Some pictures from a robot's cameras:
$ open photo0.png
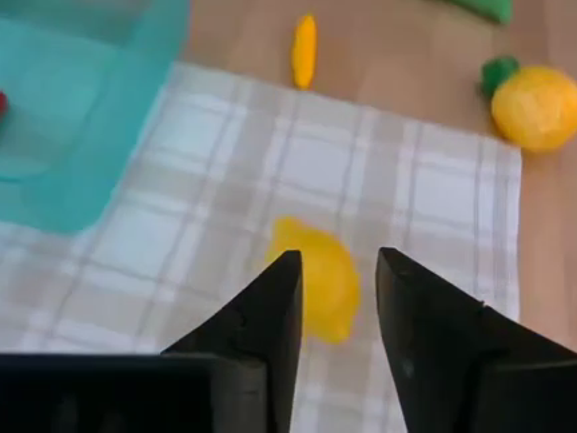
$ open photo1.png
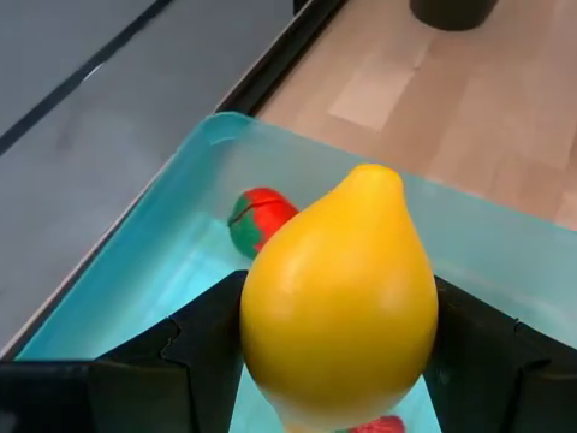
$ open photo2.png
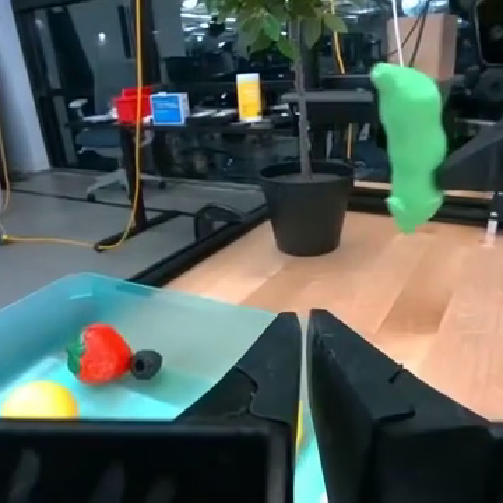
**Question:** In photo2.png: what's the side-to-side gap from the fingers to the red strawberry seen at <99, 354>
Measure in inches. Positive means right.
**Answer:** -5.2

